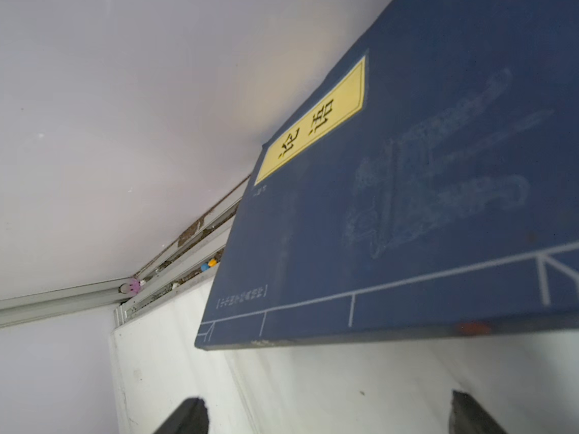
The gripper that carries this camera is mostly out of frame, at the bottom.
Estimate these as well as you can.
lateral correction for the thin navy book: right 0.032 m
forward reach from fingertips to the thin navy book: 0.025 m
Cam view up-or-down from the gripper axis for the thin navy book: up
